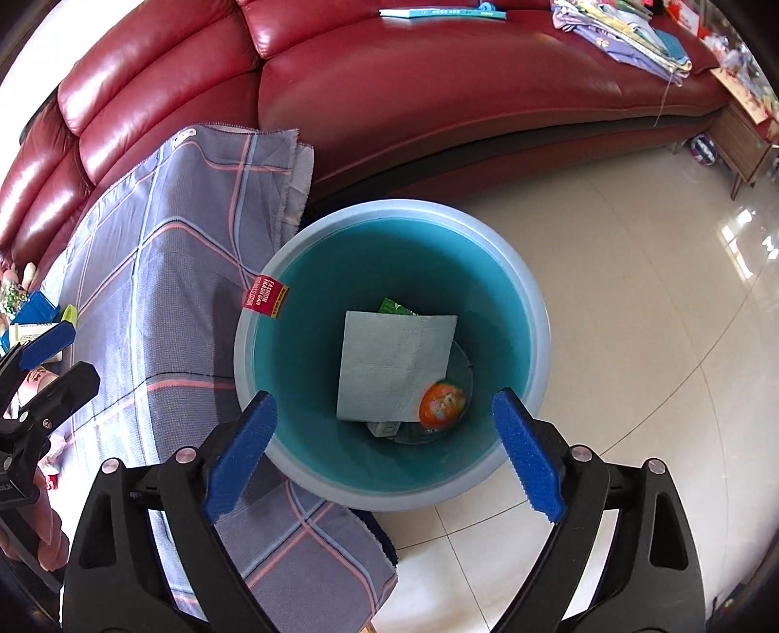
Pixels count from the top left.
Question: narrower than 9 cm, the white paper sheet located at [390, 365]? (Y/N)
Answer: N.

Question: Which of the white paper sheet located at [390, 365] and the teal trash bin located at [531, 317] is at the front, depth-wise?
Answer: teal trash bin

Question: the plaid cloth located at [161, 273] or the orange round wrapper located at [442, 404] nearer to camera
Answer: plaid cloth

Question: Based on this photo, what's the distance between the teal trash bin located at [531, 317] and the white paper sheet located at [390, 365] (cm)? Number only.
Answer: 18.1

